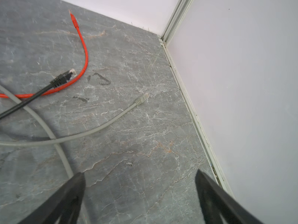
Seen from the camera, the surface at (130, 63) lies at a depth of 35 centimeters.
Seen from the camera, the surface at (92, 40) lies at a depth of 33 centimeters.
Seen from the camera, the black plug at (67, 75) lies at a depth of 20 centimeters.
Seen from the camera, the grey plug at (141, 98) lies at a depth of 28 centimeters.
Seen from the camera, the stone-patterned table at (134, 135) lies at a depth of 24 centimeters.
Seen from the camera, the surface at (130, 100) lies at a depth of 28 centimeters.
